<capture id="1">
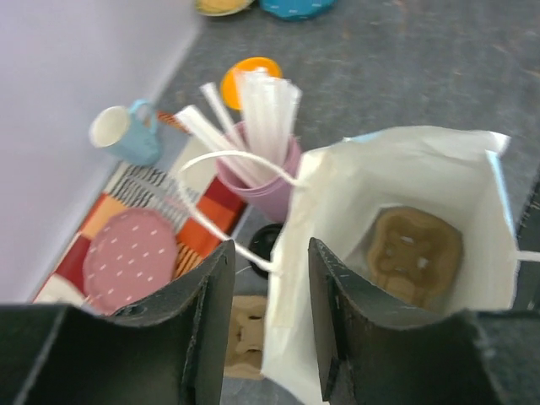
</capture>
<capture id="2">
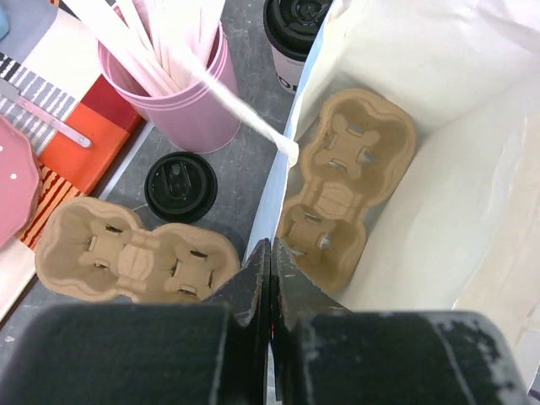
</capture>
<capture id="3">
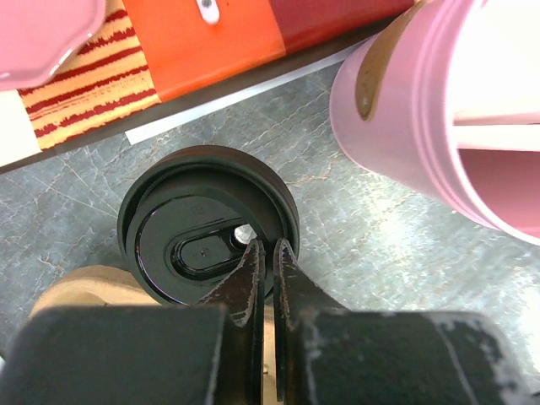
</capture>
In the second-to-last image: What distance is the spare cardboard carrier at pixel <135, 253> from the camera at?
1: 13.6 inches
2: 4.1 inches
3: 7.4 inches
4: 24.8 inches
1

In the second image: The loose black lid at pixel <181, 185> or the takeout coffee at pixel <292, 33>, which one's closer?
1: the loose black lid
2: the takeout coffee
2

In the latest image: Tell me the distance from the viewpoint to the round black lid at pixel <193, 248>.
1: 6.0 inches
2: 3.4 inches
1

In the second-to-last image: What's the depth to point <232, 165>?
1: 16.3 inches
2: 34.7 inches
1

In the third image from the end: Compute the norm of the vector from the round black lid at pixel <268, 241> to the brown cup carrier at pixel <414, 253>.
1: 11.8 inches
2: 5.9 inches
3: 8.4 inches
3

